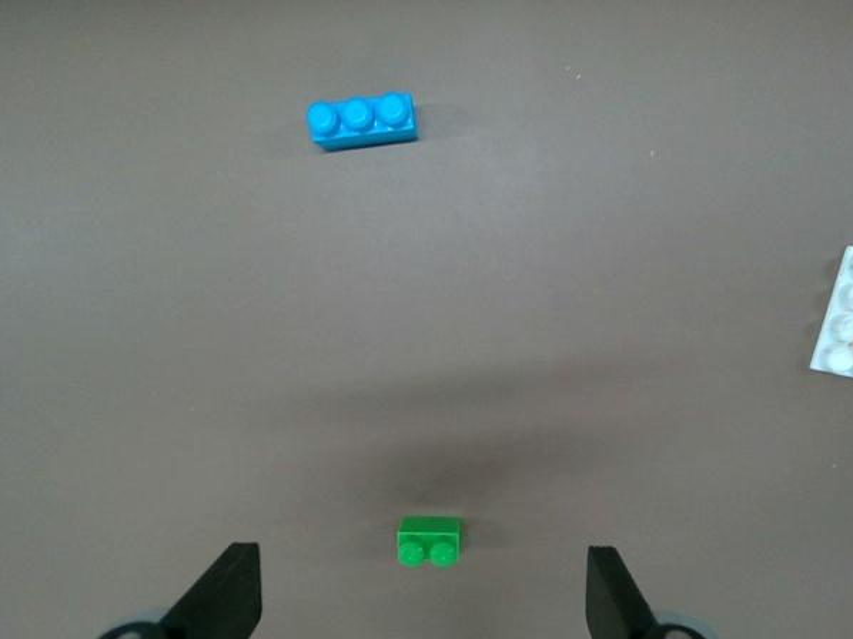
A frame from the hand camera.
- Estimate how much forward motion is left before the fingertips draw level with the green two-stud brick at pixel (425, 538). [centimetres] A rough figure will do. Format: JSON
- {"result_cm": 38}
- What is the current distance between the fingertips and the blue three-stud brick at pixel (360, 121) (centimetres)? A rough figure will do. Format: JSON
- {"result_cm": 41}
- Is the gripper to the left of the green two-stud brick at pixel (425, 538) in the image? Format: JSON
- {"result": false}
